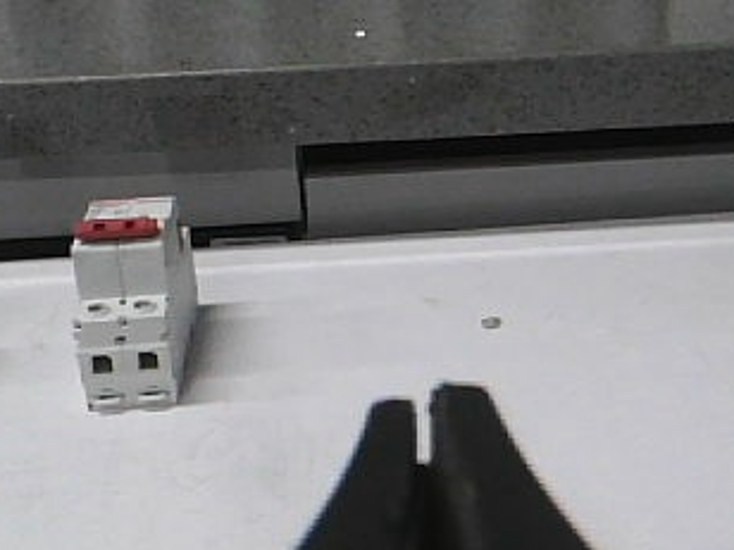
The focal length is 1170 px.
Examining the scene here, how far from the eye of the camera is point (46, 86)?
54.1 cm

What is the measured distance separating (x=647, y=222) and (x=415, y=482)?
0.52 meters

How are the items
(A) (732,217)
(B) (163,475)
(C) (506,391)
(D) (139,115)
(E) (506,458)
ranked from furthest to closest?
1. (A) (732,217)
2. (D) (139,115)
3. (C) (506,391)
4. (B) (163,475)
5. (E) (506,458)

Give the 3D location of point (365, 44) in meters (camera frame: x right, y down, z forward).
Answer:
(-0.001, -0.113, 0.565)

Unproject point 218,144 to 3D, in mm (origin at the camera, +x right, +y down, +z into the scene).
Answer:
(-71, -62, 558)

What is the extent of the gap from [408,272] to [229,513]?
0.18 metres

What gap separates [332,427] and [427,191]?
6.57 inches

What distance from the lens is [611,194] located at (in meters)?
0.59

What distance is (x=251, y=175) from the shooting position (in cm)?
57.6

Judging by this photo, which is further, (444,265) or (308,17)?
(308,17)

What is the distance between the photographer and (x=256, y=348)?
1.675 ft

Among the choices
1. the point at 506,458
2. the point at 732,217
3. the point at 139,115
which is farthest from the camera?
the point at 732,217

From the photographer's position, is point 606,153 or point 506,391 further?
point 606,153

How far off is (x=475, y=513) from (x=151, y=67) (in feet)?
1.59

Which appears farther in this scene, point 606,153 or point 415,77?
point 606,153

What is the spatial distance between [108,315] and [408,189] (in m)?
0.18

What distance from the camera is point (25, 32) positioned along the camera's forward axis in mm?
609

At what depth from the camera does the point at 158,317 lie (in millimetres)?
458

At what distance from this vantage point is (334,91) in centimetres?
54.4

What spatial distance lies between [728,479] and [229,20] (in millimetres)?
347

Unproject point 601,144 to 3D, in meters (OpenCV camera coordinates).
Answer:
(0.118, -0.066, 0.583)

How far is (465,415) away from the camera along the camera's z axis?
0.11 meters

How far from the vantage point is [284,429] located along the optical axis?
0.46 metres
